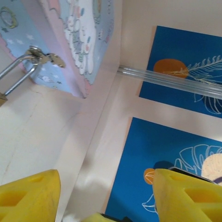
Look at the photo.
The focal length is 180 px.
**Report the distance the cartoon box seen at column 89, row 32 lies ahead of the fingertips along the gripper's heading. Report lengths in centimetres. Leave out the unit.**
13.6

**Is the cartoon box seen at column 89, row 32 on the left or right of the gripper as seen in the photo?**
left

